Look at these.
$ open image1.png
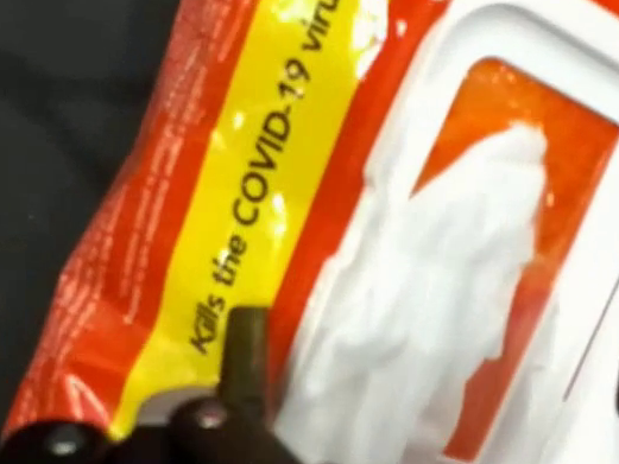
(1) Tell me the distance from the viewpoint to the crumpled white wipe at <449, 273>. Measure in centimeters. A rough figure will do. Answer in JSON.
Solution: {"value_cm": 16}
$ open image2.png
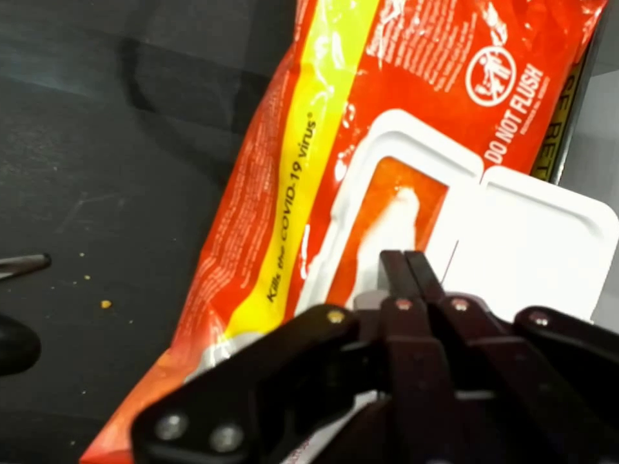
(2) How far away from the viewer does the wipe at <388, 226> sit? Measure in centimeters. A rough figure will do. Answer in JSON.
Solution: {"value_cm": 19}
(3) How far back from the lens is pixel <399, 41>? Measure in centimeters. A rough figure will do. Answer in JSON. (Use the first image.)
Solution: {"value_cm": 16}
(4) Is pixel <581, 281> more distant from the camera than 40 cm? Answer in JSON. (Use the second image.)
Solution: {"value": false}
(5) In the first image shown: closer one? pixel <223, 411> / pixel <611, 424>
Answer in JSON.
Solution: {"value": "pixel <223, 411>"}
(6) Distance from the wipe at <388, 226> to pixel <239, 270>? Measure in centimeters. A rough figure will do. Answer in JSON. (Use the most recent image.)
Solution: {"value_cm": 7}
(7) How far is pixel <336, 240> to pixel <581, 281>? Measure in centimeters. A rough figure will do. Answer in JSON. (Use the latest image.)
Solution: {"value_cm": 11}
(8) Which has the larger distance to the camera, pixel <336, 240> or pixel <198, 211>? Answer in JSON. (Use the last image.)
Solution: {"value": "pixel <198, 211>"}
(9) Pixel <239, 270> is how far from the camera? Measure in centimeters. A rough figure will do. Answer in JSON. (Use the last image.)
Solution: {"value_cm": 21}
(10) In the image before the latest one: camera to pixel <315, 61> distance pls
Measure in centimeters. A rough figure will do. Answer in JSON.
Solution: {"value_cm": 16}
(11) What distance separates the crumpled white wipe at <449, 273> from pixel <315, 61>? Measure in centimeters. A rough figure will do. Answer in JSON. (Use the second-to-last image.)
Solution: {"value_cm": 5}
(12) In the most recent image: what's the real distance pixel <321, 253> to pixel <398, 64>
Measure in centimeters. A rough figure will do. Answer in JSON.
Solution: {"value_cm": 8}
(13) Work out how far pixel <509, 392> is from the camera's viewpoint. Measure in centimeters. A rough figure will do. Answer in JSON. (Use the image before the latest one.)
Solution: {"value_cm": 17}
